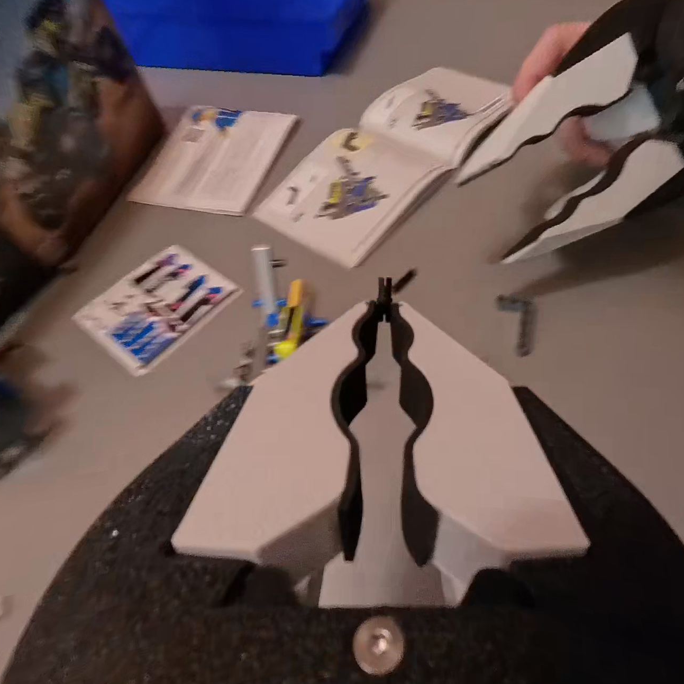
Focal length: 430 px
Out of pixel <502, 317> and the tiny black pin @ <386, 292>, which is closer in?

tiny black pin @ <386, 292>

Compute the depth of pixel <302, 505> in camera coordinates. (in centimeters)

7

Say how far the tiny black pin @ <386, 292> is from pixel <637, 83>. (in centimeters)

19

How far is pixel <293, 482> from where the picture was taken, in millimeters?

75

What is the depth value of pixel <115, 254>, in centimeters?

35

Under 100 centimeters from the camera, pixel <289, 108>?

Yes

